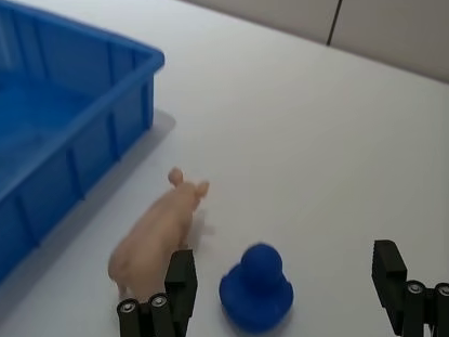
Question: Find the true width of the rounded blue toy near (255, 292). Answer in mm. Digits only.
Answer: 43

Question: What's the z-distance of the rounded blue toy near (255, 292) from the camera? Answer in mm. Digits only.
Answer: 258

